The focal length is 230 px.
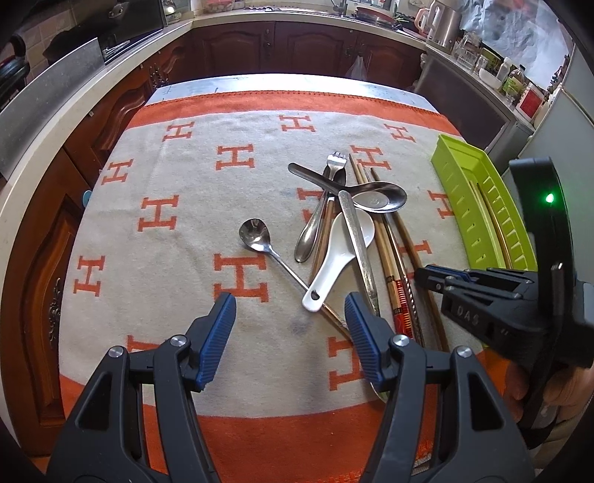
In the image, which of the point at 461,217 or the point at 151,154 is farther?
the point at 151,154

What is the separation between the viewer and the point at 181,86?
1.240 feet

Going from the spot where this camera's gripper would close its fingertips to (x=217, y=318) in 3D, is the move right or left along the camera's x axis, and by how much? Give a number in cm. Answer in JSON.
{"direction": "left", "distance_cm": 3.2}

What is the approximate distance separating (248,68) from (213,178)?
90.2 centimetres

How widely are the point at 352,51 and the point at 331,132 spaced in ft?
2.830

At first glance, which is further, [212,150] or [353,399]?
[212,150]

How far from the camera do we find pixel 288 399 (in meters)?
0.141

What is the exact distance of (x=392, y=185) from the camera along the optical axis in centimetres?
22.3

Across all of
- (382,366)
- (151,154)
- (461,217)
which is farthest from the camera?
(151,154)

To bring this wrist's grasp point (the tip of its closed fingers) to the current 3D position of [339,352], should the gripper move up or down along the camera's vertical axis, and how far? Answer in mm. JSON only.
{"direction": "down", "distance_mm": 60}

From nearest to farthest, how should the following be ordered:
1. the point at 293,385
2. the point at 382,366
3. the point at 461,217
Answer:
the point at 382,366 < the point at 293,385 < the point at 461,217

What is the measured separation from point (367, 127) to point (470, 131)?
67.5 cm

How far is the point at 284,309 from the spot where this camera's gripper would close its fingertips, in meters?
0.055

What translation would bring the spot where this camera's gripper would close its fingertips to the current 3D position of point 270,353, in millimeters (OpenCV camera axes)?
(-15, 58, 29)

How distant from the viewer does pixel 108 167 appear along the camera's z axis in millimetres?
245

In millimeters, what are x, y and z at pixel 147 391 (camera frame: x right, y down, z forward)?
(-120, 132, 127)

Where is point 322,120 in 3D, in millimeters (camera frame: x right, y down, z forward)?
(48, -172, 315)

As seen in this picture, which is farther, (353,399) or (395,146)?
(395,146)

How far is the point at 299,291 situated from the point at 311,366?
0.209ft

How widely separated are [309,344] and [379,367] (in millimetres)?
106

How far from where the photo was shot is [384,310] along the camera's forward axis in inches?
7.17

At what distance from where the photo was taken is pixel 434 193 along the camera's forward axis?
262mm

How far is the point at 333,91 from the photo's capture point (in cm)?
38.2

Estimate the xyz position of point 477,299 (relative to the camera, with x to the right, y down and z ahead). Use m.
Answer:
(0.113, 0.040, 0.099)

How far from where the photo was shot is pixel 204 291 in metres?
0.179

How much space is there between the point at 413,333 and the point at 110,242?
0.317 meters

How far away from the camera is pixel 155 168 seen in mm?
245
